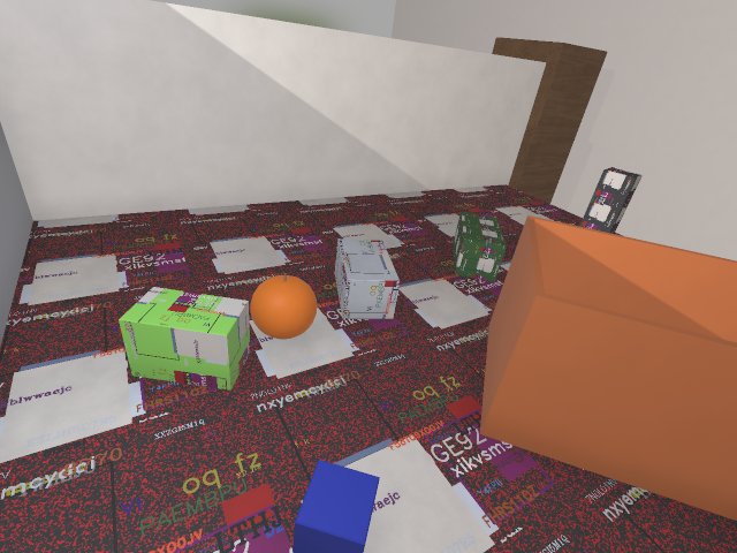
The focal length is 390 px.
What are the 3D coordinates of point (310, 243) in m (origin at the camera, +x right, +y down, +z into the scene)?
(-0.106, -0.060, 0.719)

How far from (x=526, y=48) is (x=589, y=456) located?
7.054 feet

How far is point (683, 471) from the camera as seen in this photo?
0.347 metres

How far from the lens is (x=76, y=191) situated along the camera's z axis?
675mm

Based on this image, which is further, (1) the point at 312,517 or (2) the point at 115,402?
(2) the point at 115,402

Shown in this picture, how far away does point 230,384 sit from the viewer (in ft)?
1.326

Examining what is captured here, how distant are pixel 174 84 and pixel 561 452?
0.773 meters

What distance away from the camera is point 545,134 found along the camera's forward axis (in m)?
2.052

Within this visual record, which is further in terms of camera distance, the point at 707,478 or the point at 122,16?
the point at 122,16

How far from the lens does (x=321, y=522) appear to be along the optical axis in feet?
0.861

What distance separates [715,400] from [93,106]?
865 millimetres

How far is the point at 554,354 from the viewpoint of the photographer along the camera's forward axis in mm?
333

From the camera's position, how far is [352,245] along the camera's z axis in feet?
1.936

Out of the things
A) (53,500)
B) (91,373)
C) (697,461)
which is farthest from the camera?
(91,373)

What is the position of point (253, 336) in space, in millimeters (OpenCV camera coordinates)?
(-141, 74, 484)

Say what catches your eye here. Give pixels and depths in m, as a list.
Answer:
- box (365, 280): 0.510 m
- block (335, 510): 0.270 m

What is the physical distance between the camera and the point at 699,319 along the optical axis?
18.47 inches

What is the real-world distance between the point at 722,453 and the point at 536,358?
0.552 ft
